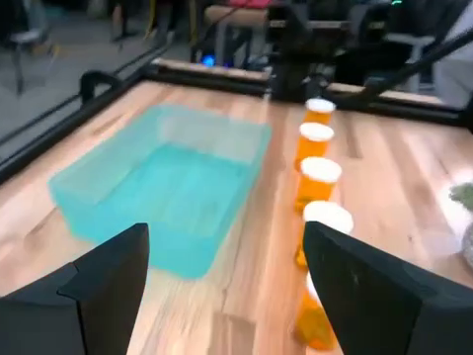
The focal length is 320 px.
The left-right offset of the white cap at pixel (318, 167) with respect to the end effector is 130 millimetres to the right.
Looking down the gripper's axis, the fingertips are behind the white cap at pixel (318, 167) by 270 millimetres.
